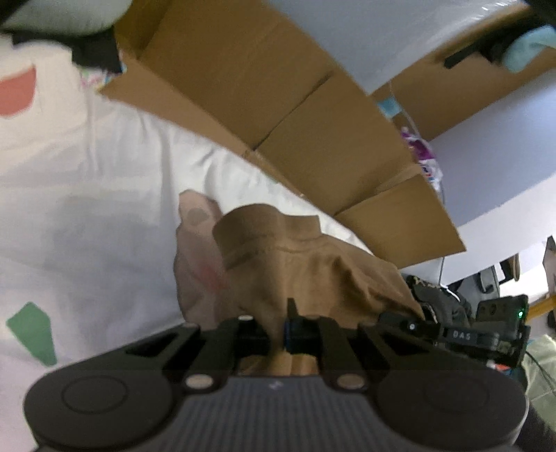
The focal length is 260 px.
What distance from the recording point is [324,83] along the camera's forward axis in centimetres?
33.3

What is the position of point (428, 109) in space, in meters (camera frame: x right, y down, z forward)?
(0.433, -0.386, 0.553)

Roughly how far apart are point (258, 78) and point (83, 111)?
0.266 metres

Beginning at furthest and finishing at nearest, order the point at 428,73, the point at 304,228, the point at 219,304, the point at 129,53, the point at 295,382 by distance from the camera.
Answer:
1. the point at 428,73
2. the point at 129,53
3. the point at 219,304
4. the point at 304,228
5. the point at 295,382

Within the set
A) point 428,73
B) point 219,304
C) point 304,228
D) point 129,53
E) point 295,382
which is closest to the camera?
point 295,382

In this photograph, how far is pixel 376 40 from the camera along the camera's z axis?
0.982 feet

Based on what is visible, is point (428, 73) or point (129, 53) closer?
point (129, 53)

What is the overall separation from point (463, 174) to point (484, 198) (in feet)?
0.318

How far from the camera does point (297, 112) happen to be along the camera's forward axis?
379 millimetres

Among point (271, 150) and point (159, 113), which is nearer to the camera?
point (159, 113)

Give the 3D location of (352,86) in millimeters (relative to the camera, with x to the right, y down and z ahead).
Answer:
(119, -245, 327)

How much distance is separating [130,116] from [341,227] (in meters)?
0.413

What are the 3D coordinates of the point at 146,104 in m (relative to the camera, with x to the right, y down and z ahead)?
(-0.198, -0.217, 0.315)

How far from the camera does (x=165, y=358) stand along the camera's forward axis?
0.066 m

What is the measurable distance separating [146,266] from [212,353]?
7.21 inches

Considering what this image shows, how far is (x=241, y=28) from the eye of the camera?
0.283 meters

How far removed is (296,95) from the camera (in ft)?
1.179

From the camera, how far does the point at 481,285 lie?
768 mm

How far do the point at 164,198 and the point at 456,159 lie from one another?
26.11 inches

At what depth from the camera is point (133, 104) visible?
29.5cm

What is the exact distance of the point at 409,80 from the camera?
1.663ft

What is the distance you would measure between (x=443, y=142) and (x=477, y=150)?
12.2 centimetres
